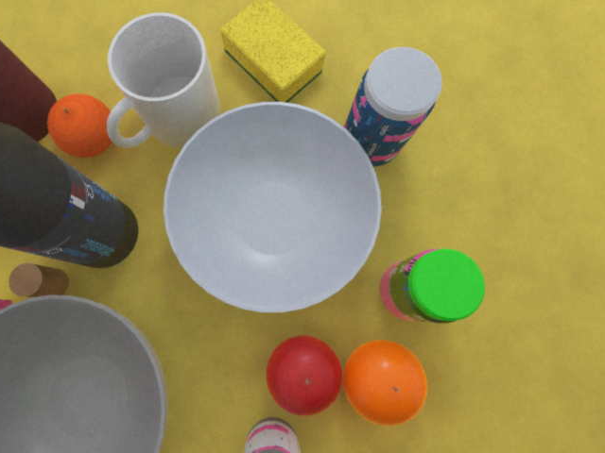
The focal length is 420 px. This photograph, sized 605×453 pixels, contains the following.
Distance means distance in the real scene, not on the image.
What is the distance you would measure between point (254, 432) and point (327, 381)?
0.08 m

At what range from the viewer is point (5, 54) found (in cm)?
36.0

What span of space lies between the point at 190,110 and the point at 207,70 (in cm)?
4.0

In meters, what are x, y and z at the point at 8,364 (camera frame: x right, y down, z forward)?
(-0.272, 0.129, 0.370)

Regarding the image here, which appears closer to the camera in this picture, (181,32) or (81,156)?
(181,32)

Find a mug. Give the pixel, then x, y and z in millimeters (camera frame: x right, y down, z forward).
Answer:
[162,71], at (-151, -168, 443)

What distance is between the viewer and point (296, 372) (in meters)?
0.35

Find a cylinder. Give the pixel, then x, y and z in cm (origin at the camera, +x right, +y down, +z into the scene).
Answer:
[38, 280], at (-24.1, 4.9, 36.5)

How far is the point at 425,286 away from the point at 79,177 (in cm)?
27.8

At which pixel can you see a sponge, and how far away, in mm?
(272, 50), 438 mm

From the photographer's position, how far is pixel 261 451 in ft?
1.01

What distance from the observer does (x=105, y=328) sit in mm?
390

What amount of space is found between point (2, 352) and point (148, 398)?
5.46 inches

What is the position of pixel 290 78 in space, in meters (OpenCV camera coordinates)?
(-0.013, -0.152, 0.433)

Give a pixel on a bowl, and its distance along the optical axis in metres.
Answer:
[50,384], 0.392 metres

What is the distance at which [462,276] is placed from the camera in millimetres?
338

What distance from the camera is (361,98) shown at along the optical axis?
0.36 meters

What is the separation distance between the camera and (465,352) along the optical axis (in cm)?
42.9

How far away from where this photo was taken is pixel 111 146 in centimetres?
44.7
